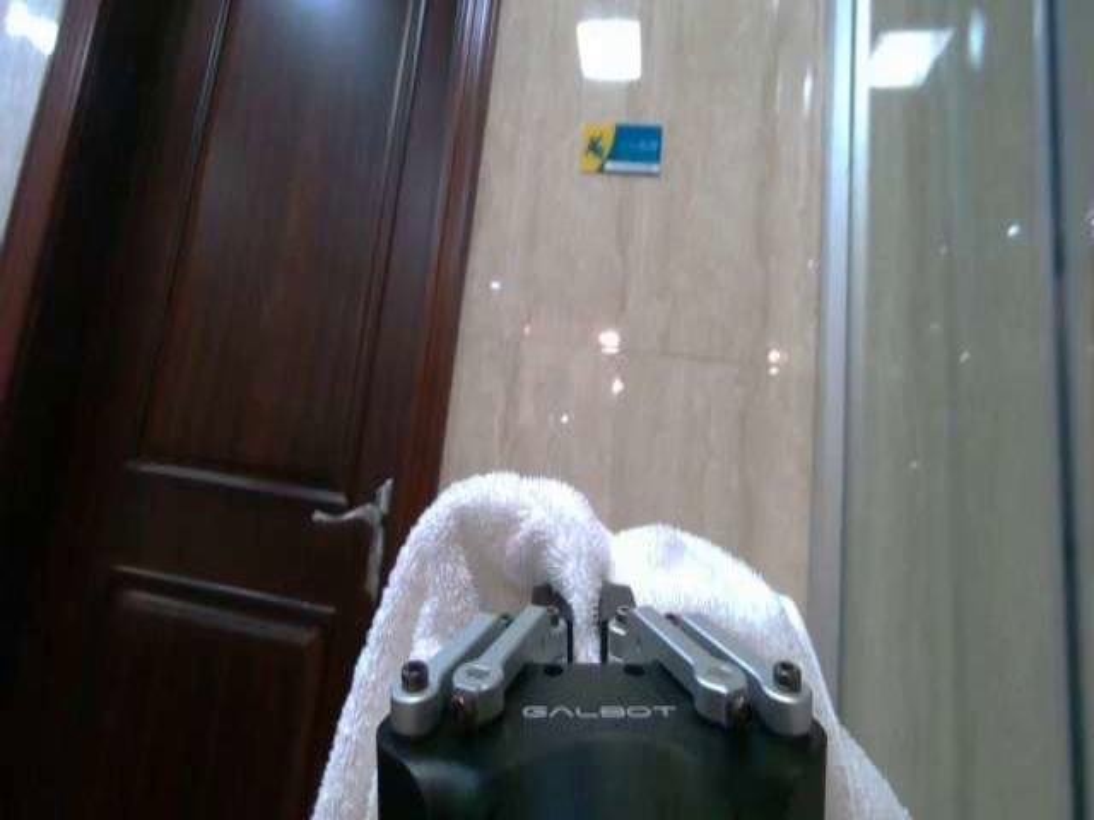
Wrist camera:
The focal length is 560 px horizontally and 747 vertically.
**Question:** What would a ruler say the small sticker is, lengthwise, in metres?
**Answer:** 0.12 m

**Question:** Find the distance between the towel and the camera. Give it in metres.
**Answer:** 0.21 m

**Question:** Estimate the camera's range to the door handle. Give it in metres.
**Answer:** 0.89 m

